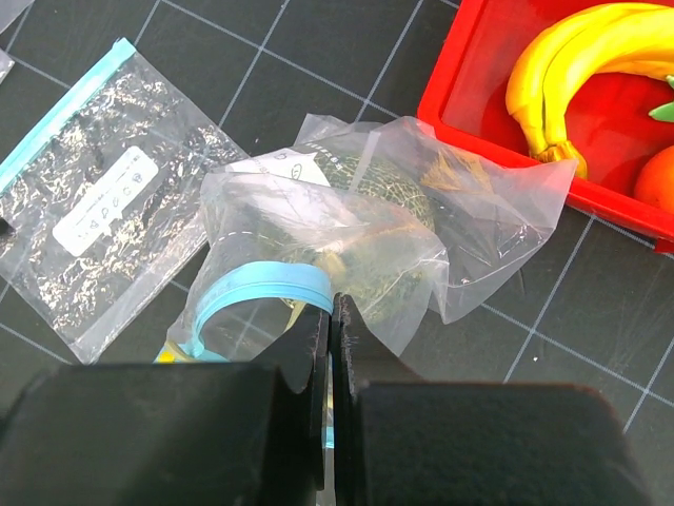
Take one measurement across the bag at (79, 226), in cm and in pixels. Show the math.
Physical size ≈ 22.9 cm
Opposite edges: (18, 292), (194, 106)
Apparent size = sqrt((194 - 18)^2 + (292 - 106)^2) = 256 px
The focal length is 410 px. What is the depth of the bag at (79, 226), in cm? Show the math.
Depth = focal length * physical size / apparent size = 410 * 22.9 / 256 = 36.7 cm
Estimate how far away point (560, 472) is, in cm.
3.0
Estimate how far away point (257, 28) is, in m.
0.359
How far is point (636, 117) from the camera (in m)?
0.333
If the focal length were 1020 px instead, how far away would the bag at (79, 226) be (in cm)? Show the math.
Depth = focal length * physical size / apparent size = 1020 * 22.9 / 256 = 91.2 cm
